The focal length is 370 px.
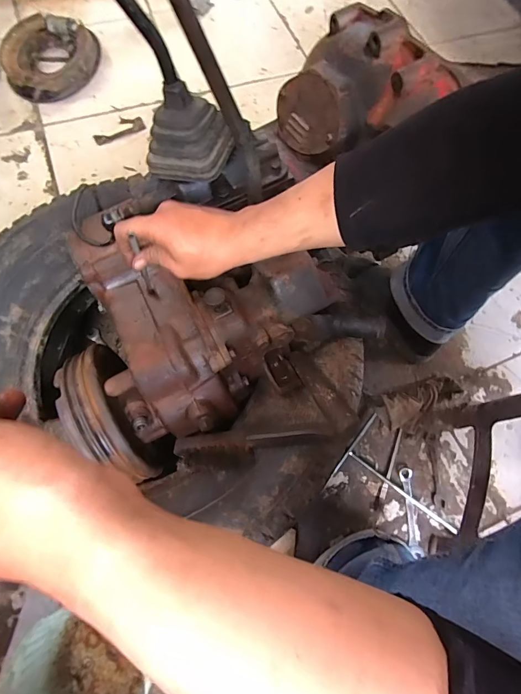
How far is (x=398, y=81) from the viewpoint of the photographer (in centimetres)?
45.2

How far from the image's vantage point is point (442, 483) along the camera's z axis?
711 mm

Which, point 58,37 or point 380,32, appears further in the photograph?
point 58,37

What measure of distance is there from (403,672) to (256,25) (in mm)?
1586

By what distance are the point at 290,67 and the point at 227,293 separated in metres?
1.02

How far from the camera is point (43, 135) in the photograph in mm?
968

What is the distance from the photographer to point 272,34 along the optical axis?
122.8 cm

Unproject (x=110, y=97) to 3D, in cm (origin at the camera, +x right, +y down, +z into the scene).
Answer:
(-42.0, -69.5, 104.4)

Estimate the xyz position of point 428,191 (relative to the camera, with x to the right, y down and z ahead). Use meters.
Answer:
(0.135, -0.124, 0.304)

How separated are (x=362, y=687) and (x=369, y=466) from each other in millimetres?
610

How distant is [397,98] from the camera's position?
1.512ft

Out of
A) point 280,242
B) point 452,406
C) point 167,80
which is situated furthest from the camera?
point 452,406

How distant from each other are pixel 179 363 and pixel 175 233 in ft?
0.61

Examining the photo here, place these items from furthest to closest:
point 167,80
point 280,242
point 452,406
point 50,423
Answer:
point 452,406 → point 50,423 → point 167,80 → point 280,242

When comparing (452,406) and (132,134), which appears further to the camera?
(132,134)

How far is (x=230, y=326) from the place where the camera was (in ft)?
1.68

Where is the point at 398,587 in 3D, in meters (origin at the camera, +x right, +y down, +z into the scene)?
(0.095, 0.168, 0.260)

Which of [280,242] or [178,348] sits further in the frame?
[178,348]

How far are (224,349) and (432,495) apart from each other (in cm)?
49.9

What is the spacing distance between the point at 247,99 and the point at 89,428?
1.06 meters

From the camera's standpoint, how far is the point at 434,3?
4.293 feet

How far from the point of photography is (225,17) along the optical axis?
1.20 m

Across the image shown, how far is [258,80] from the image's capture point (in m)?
1.14
